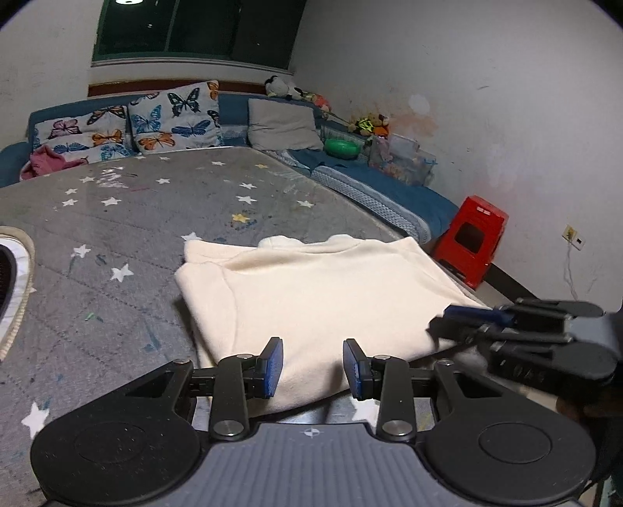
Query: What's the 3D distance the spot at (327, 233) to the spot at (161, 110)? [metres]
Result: 1.65m
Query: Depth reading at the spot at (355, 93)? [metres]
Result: 2.13m
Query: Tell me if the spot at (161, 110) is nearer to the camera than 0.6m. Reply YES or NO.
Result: NO
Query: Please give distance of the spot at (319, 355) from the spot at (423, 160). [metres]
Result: 1.90m
